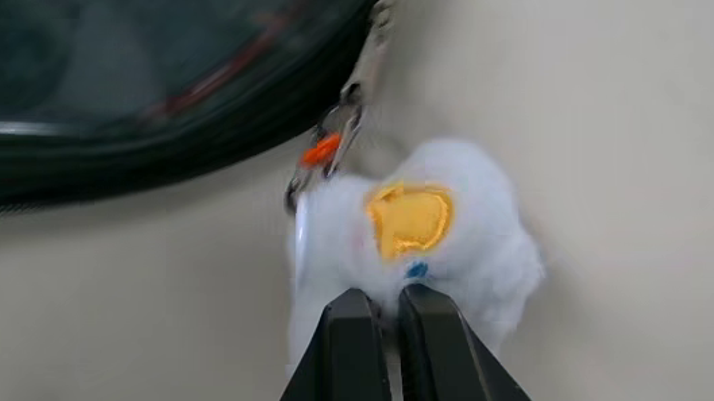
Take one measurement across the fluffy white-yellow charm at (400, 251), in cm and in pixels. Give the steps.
Real span ≈ 4.8 cm
Endpoints: (295, 260), (531, 240)
Span in pixels = √((531 - 295)² + (260 - 240)²) = 237 px
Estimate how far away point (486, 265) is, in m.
0.102
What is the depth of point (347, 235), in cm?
10.2
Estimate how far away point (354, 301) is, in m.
0.085
